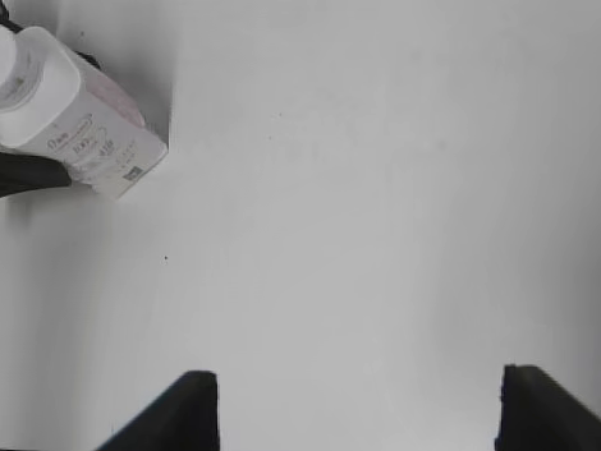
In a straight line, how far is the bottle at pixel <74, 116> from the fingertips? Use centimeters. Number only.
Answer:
28.5
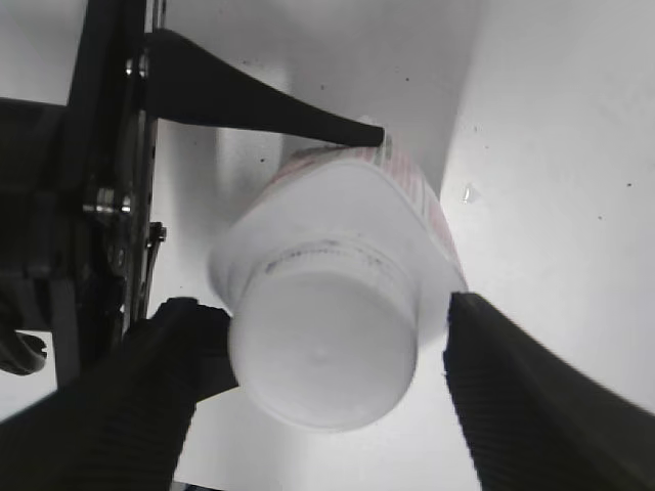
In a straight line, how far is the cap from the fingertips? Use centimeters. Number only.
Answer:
1.6
